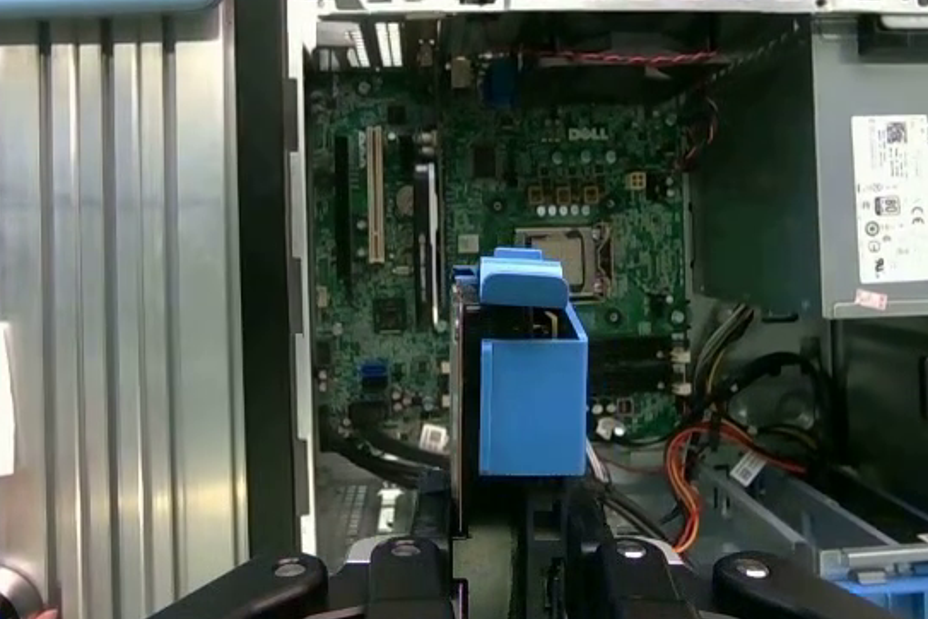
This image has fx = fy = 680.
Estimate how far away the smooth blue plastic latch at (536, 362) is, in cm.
12.2
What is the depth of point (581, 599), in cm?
11.4
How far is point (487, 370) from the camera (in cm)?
12.0
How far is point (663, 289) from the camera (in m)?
0.45
